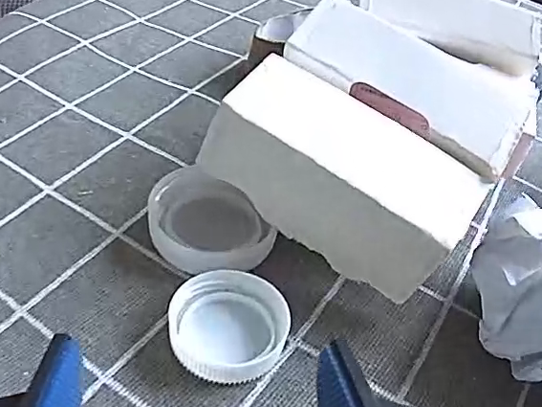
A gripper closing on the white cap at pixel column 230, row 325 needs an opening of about 3.1 cm.
